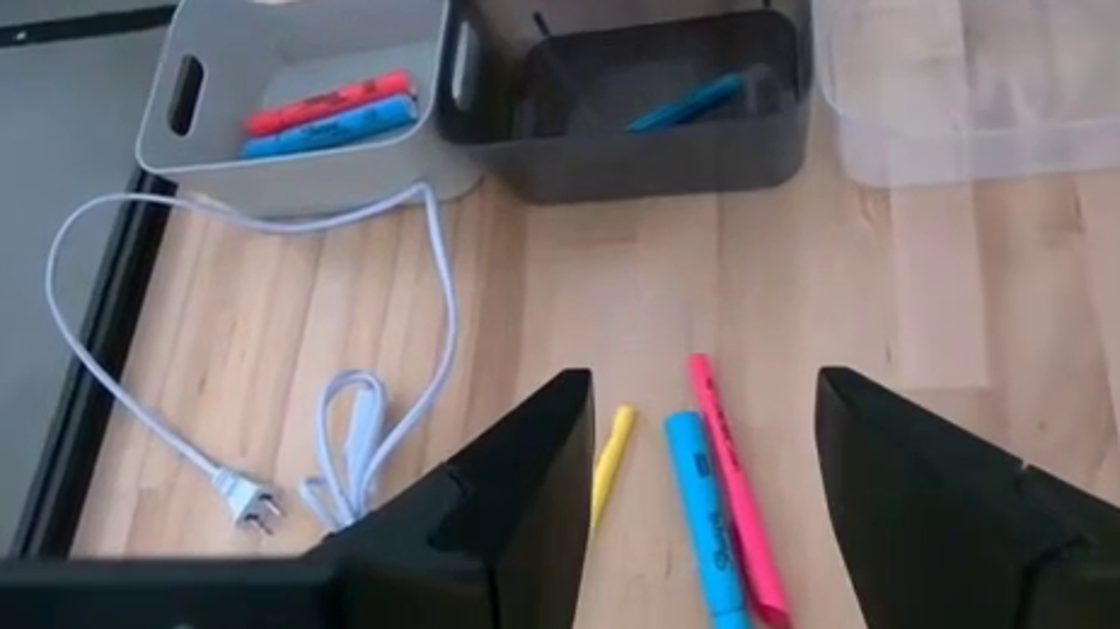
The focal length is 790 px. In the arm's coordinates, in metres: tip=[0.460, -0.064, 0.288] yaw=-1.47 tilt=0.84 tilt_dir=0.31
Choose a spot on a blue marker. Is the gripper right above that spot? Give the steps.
Blue marker: pixel (707, 560)
Spot straight below the gripper: (809, 590)
Error right in the picture ≈ -0.044 m
Error up in the picture ≈ 0.012 m
Picture right, in the arm's axes = (cos(yaw), sin(yaw)) = (cos(-1.47), sin(-1.47)) = (0.101, -0.995)
Picture up, in the arm's axes = (-sin(yaw), cos(yaw)) = (0.995, 0.101)
Move = error right · picture right + error up · picture up = -0.044 · (0.101, -0.995) + 0.012 · (0.995, 0.101) = (0.007, 0.045) m
Goal = tip + move = (0.460, -0.064) + (0.007, 0.045) = (0.467, -0.019) m
Length of the move = √(0.007² + 0.045²) = 0.046 m
Lined up (within 0.02 m)? 0.046 ≥ 0.02, so no
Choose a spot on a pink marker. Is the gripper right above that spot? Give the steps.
Pink marker: pixel (731, 497)
Spot straight below the gripper: (809, 590)
Error right in the picture ≈ -0.032 m
Error up in the picture ≈ 0.041 m
Picture right, in the arm's axes = (cos(yaw), sin(yaw)) = (cos(-1.47), sin(-1.47)) = (0.101, -0.995)
Picture up, in the arm's axes = (-sin(yaw), cos(yaw)) = (0.995, 0.101)
Move = error right · picture right + error up · picture up = -0.032 · (0.101, -0.995) + 0.041 · (0.995, 0.101) = (0.038, 0.036) m
Goal = tip + move = (0.460, -0.064) + (0.038, 0.036) = (0.498, -0.028) m
Length of the move = √(0.038² + 0.036²) = 0.052 m
Lined up (within 0.02 m)? 0.052 ≥ 0.02, so no
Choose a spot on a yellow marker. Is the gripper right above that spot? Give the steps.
Yellow marker: pixel (613, 465)
Spot straight below the gripper: (809, 590)
Error right in the picture ≈ -0.091 m
Error up in the picture ≈ 0.061 m
Picture right, in the arm's axes = (cos(yaw), sin(yaw)) = (cos(-1.47), sin(-1.47)) = (0.101, -0.995)
Picture up, in the arm's axes = (-sin(yaw), cos(yaw)) = (0.995, 0.101)
Move = error right · picture right + error up · picture up = -0.091 · (0.101, -0.995) + 0.061 · (0.995, 0.101) = (0.052, 0.097) m
Goal = tip + move = (0.460, -0.064) + (0.052, 0.097) = (0.512, 0.033) m
Length of the move = √(0.052² + 0.097²) = 0.110 m
Lined up (within 0.02 m)? 0.110 ≥ 0.02, so no
